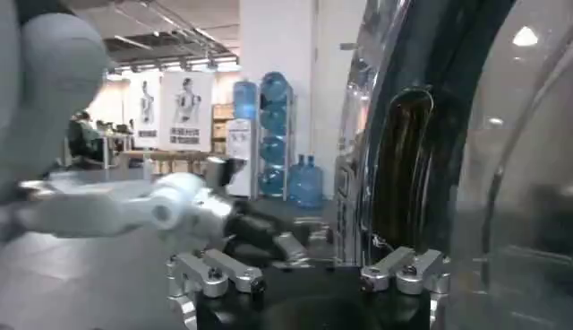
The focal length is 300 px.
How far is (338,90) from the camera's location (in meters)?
3.451

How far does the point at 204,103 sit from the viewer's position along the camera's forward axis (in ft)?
11.838

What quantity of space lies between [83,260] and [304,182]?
205.7cm

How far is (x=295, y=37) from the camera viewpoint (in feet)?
11.612

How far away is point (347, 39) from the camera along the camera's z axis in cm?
338.9

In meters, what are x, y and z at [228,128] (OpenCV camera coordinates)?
(-0.736, -0.505, 3.567)

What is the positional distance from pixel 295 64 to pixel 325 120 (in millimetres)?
775

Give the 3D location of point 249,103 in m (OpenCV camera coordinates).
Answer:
(-0.475, -0.785, 3.472)

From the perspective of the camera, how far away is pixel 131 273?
4.313ft

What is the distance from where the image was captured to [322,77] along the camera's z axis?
3488mm

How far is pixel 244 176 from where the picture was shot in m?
3.498

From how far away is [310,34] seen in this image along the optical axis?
349.3cm

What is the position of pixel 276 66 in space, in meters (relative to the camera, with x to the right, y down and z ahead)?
(-0.168, -1.268, 3.620)

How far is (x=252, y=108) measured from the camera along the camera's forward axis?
3.469 m

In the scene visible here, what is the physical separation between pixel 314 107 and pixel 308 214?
54.61 inches

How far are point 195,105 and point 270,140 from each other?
1.050 metres
